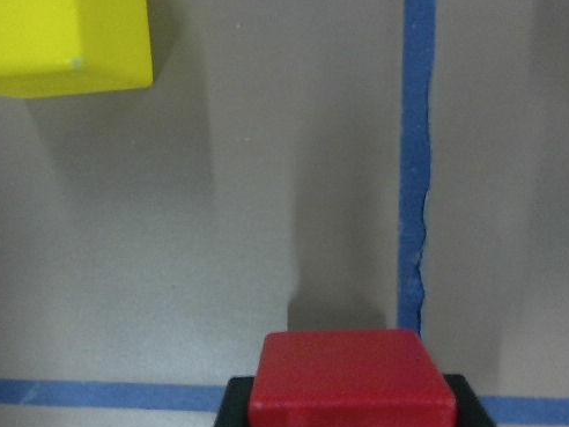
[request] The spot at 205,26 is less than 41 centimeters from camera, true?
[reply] Yes.
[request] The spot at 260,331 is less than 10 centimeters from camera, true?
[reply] No.
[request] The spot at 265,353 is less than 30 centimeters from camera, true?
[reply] Yes.
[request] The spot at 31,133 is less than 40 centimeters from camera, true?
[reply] Yes.
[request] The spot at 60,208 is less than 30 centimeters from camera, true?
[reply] Yes.
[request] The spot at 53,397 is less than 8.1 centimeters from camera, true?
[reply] No.
